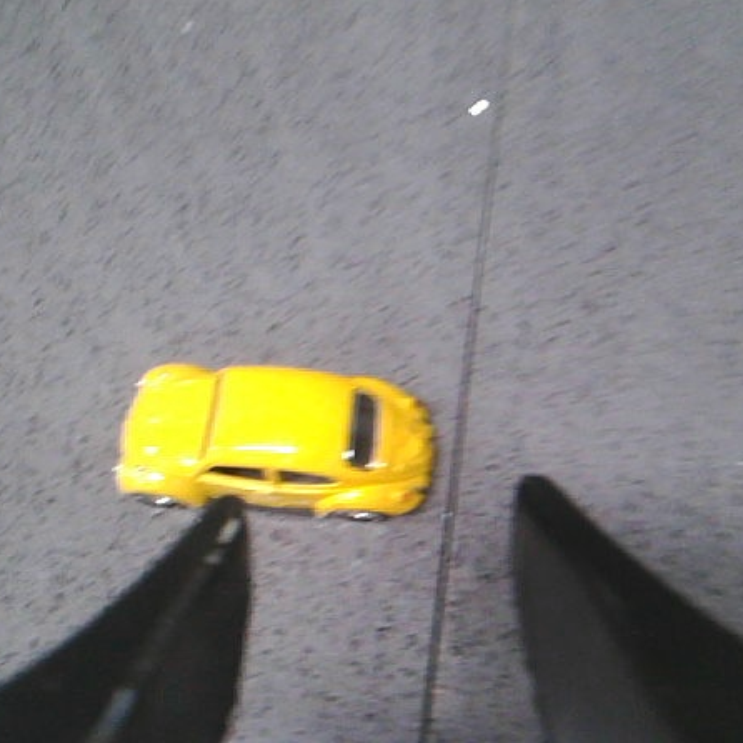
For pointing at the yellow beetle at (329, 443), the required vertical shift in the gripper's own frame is down.
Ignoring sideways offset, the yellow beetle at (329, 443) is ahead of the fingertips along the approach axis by 12.9 cm.
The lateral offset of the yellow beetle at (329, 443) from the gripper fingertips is 1.8 cm left.
